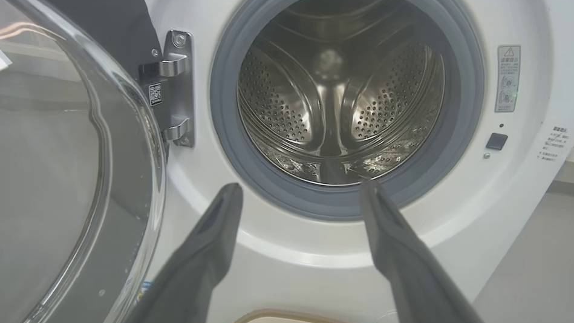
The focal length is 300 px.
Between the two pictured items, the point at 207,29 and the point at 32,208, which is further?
the point at 207,29

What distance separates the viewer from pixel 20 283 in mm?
244

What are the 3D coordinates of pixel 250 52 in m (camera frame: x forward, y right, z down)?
(0.333, -0.043, -0.122)

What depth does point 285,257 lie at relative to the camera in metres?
0.469

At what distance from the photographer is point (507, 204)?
0.391 metres

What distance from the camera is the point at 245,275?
19.04 inches

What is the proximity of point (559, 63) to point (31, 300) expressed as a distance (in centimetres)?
54.4

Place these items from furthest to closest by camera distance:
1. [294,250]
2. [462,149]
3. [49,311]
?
[294,250] → [462,149] → [49,311]

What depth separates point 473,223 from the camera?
0.410 metres

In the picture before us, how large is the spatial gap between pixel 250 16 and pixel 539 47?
31.0cm

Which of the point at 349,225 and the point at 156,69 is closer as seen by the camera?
the point at 156,69

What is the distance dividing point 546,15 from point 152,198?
402 millimetres

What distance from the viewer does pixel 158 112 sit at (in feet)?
1.012

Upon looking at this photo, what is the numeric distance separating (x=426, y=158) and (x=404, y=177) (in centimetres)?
3.9

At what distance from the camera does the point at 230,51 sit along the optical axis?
31.8 cm

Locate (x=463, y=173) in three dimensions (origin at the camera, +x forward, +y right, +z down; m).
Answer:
(0.389, 0.235, 0.017)

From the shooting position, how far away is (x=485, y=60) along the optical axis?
1.017 ft

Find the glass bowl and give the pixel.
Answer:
(13, 167)
